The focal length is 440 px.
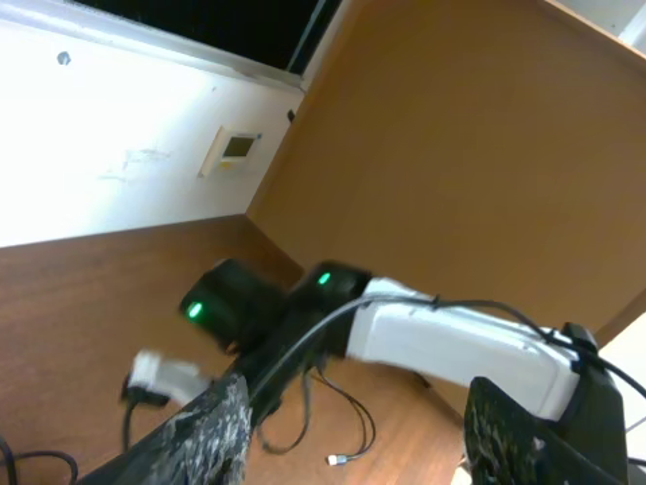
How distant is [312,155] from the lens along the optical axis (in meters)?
1.099

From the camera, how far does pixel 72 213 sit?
801 millimetres

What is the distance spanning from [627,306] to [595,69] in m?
0.443

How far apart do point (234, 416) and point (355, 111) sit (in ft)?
3.276

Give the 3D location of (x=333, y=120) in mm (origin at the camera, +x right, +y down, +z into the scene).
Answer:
(27, -293, 1053)

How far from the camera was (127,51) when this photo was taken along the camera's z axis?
677 millimetres

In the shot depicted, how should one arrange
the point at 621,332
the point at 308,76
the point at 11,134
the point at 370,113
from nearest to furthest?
the point at 11,134, the point at 621,332, the point at 370,113, the point at 308,76

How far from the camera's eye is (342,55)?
1.012m

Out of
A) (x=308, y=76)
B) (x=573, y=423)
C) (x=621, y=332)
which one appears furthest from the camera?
(x=308, y=76)

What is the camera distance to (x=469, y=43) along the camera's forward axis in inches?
33.47

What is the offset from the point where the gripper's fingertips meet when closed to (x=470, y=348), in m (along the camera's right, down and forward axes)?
(0.109, 0.050, 0.242)

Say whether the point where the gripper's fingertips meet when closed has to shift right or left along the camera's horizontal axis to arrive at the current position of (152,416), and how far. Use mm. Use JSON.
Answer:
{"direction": "left", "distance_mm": 246}

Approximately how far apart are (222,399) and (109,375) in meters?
0.666

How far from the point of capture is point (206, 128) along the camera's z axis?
90.4 centimetres

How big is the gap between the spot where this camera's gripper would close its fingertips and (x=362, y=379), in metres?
0.877

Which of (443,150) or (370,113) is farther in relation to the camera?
(370,113)

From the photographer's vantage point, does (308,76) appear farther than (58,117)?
Yes

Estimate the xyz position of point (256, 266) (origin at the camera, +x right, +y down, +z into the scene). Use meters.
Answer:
(-0.156, 0.056, 1.071)

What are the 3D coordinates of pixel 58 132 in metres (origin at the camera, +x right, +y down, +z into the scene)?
(-0.389, -0.163, 0.684)

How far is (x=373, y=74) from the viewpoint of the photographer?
977 millimetres

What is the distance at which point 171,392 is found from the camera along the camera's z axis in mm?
411

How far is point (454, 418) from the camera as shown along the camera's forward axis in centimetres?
98.1

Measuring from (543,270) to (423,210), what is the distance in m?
0.281

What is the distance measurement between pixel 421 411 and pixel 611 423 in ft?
2.262

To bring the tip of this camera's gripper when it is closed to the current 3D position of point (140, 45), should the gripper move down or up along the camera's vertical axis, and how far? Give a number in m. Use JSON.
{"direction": "up", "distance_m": 0.334}

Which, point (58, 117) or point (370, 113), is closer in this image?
point (58, 117)

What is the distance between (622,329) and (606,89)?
44.8 centimetres
